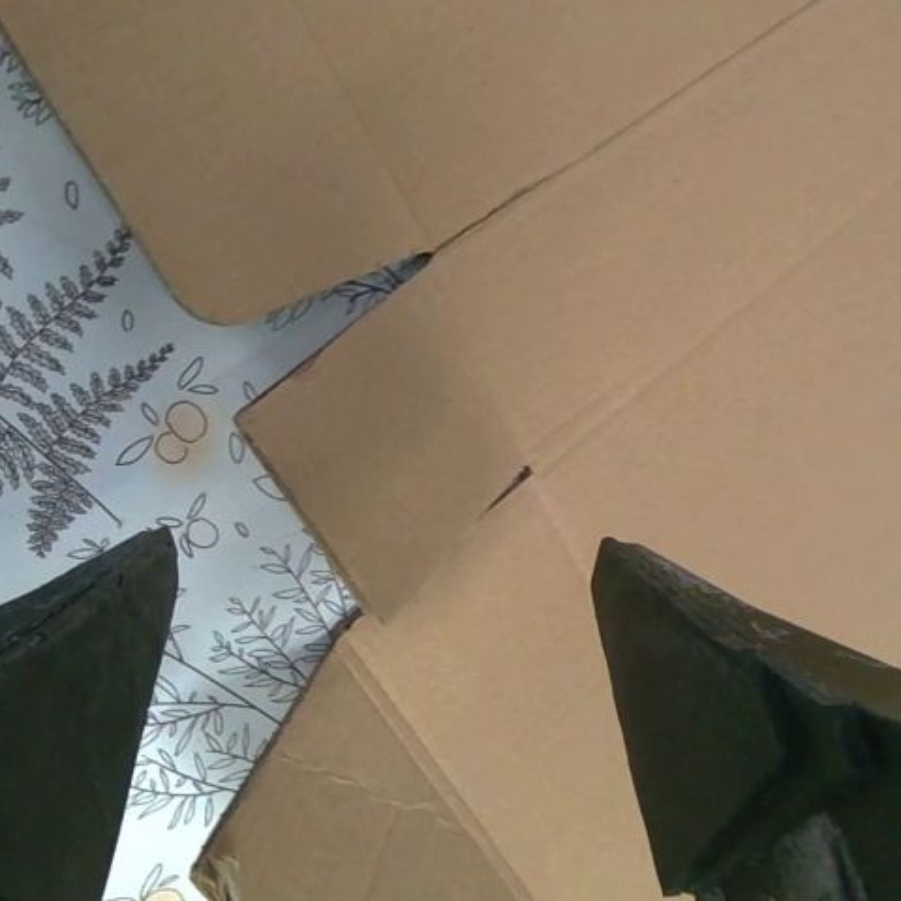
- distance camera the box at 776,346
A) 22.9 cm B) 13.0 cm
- A
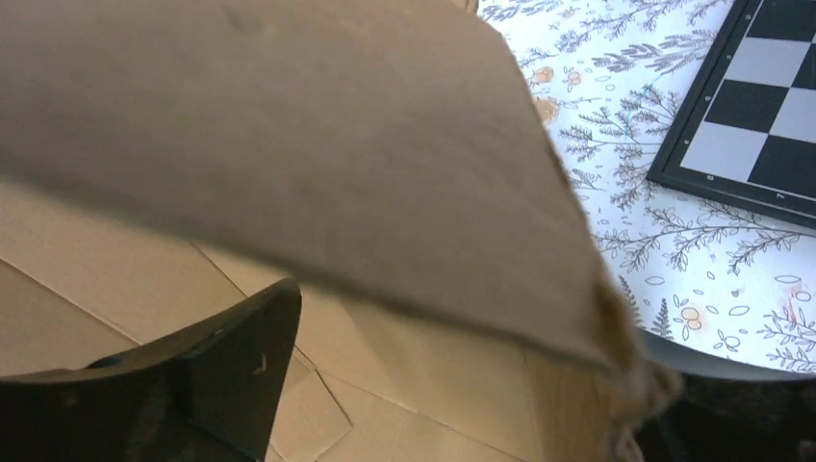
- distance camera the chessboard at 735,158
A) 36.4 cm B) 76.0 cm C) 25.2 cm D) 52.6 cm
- C
